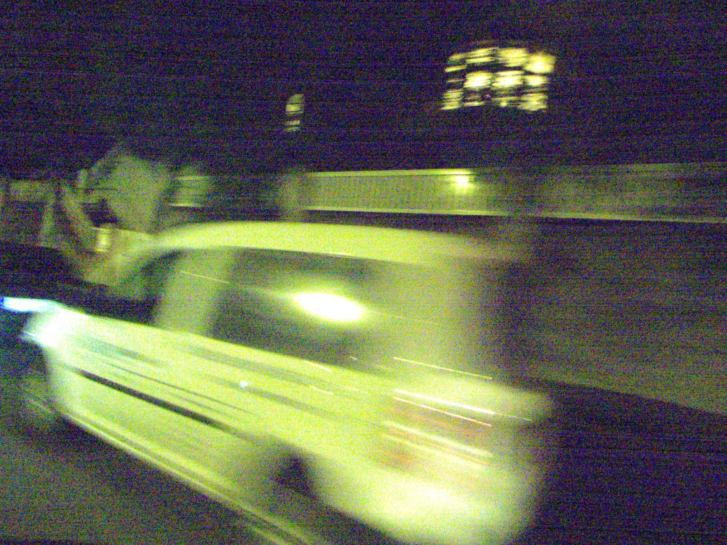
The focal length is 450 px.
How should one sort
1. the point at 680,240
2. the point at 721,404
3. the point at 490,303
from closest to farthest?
the point at 490,303, the point at 721,404, the point at 680,240

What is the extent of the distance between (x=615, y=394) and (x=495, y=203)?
2826mm

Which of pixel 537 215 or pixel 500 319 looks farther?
pixel 537 215

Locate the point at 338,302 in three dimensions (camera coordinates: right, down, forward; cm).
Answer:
(-12, 14, 220)

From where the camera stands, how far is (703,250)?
4.51 metres

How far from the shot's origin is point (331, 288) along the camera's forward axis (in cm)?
223

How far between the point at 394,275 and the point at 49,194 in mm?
14744

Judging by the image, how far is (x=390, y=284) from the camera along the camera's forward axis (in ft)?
6.86

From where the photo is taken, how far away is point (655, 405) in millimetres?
4587

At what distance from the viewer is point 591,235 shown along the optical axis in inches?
203

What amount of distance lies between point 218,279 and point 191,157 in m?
7.44

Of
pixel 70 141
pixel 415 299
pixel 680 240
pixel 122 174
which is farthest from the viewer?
pixel 70 141

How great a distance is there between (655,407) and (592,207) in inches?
89.8

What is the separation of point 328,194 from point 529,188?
342 cm

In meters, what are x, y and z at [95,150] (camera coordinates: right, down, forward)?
(-11.40, -5.00, 19.97)

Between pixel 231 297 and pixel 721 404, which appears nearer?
pixel 231 297

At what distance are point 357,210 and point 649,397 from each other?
4729 millimetres

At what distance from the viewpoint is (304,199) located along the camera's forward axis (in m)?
7.88

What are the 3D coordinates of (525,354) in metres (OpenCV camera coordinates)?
(0.89, 0.44, 2.40)

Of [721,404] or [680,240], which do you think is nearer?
[721,404]

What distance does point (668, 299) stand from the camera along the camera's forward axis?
4.65 m

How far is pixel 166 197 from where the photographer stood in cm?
1019

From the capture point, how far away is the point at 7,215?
15.0m
